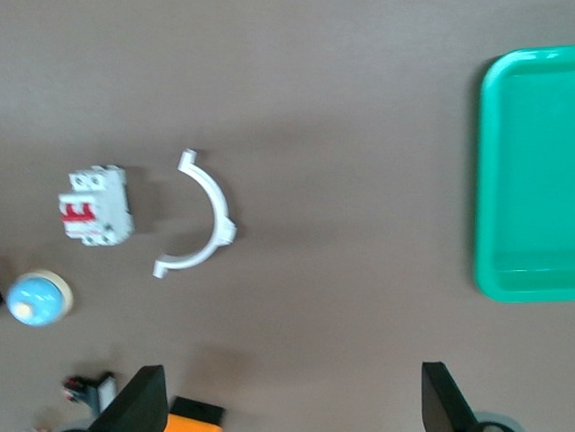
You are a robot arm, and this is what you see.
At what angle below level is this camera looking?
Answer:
71 degrees
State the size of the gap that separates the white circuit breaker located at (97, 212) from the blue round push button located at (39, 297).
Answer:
3.4 inches
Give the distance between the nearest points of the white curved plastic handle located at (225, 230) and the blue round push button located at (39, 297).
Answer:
4.5 inches
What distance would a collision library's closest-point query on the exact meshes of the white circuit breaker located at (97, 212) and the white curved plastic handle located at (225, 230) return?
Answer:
1.4 inches
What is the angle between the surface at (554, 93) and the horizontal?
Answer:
0 degrees
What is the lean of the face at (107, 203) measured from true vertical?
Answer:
0 degrees
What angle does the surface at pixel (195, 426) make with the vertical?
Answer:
5 degrees
